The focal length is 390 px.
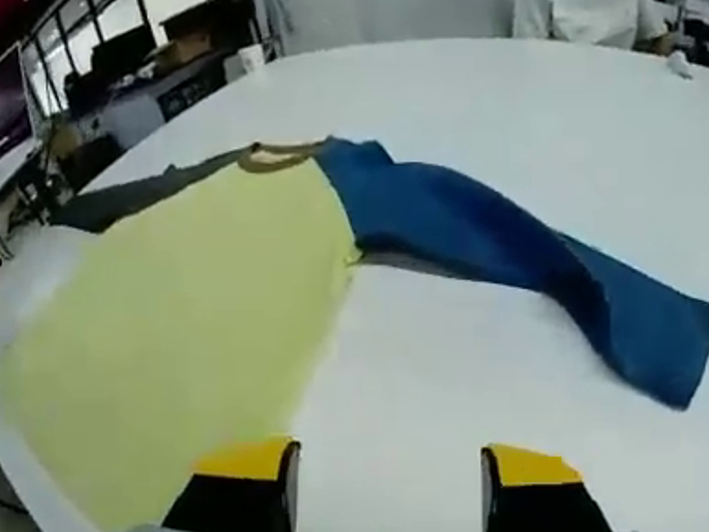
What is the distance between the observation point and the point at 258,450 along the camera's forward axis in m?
0.095

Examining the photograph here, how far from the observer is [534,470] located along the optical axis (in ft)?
0.263

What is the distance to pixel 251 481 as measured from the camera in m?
0.081

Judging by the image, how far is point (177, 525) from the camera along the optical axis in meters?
0.062

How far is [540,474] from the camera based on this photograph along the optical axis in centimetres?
7.8

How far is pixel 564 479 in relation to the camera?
7.4 cm
